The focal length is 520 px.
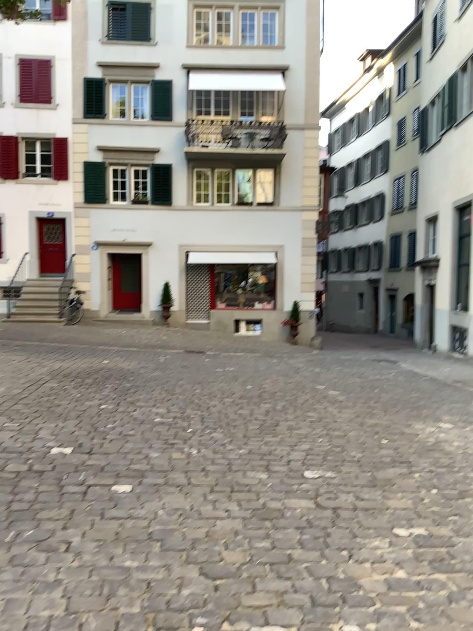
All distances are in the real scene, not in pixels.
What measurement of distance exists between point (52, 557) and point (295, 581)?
114 cm

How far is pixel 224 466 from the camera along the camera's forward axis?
3938mm

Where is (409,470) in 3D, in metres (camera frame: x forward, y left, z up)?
(3.94, -1.30, -1.22)

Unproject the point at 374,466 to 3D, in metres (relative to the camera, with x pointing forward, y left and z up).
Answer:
(4.02, -1.07, -1.21)

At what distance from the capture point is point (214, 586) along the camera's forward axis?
7.63 ft

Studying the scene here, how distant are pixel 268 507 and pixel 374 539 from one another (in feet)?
2.17

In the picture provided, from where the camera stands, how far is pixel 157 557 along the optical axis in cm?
252

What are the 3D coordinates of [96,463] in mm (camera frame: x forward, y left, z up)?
(3803, 1011, -1122)

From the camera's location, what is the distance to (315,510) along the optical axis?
126 inches

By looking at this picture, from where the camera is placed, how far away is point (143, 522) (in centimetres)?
288

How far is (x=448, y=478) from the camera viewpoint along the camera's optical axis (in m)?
3.80

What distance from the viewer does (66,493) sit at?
3.23m

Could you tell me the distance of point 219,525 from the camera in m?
2.93

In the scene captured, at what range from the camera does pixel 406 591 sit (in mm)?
2350
